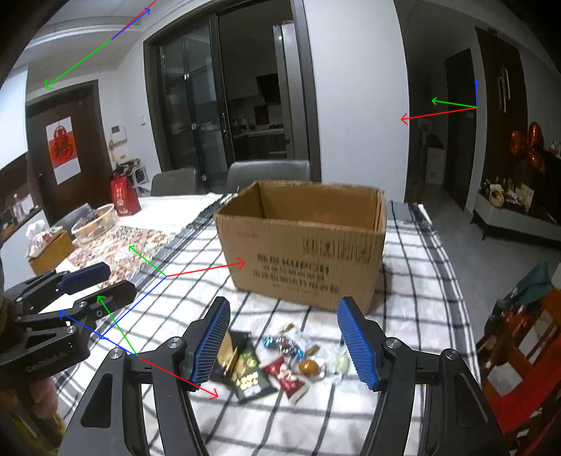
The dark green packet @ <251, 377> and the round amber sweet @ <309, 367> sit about 7.2 centimeters from each other.
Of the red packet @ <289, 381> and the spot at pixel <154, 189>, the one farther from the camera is the spot at pixel <154, 189>.
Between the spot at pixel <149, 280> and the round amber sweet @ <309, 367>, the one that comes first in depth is the round amber sweet @ <309, 367>.
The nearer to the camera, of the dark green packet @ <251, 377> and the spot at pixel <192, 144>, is the dark green packet @ <251, 377>.
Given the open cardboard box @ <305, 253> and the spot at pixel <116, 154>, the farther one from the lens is the spot at pixel <116, 154>.
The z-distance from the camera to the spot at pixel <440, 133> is 235.2 centimeters.
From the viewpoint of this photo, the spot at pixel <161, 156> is 178.3 centimeters away.
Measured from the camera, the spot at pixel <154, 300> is 36.6 centimeters away.
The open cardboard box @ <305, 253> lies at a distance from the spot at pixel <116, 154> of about 255.5 centimeters.
